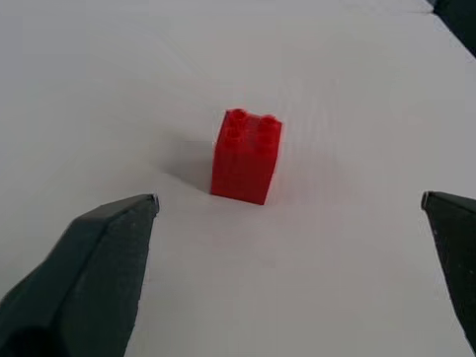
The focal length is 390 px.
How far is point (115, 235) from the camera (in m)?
0.075
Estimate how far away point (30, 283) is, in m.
0.060
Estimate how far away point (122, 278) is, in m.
0.078
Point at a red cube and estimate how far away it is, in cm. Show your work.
Pixel: (246, 158)
Edge pixels: (236, 199), (253, 115)
Span in the image = √((253 − 236)² + (199 − 115)²) = 86 px
Real span ≈ 4.7 cm
Distance from the camera = focal length × real span / span in the image = 390 × 4.7 / 86 = 21.3 cm
